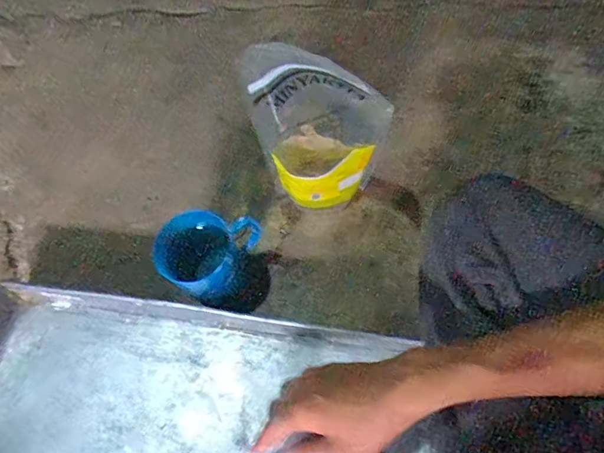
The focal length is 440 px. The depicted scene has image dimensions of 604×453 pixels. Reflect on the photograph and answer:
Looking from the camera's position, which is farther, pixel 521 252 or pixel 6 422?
pixel 6 422

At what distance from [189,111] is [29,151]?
0.232 metres

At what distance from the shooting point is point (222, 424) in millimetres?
485

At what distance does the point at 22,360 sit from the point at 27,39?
510 mm

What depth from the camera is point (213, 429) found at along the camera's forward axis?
484 millimetres

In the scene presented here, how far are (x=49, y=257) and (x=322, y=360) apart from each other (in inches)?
14.57

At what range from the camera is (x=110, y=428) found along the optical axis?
1.601ft

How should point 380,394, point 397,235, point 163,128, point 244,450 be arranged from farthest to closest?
point 163,128 → point 397,235 → point 244,450 → point 380,394

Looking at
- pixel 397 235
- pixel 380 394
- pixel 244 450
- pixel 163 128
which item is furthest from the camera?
pixel 163 128

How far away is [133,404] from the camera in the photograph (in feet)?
1.635

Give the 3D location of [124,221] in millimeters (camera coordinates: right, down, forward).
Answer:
(-240, -7, 602)

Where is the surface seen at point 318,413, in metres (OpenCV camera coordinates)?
(0.013, 0.151, 0.361)

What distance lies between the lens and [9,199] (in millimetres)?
595

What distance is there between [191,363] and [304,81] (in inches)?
13.15

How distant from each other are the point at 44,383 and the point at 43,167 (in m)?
0.291

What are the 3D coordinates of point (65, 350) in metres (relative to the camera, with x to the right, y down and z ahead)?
(-0.277, 0.145, 0.521)

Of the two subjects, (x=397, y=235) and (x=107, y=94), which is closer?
(x=397, y=235)

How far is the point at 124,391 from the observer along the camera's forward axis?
504mm

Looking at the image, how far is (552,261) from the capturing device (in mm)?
351

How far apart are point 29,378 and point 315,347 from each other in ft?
1.077

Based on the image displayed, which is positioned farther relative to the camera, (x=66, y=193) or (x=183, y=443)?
(x=66, y=193)

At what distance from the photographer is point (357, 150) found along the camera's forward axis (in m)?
0.512

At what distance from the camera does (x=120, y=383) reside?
0.508m
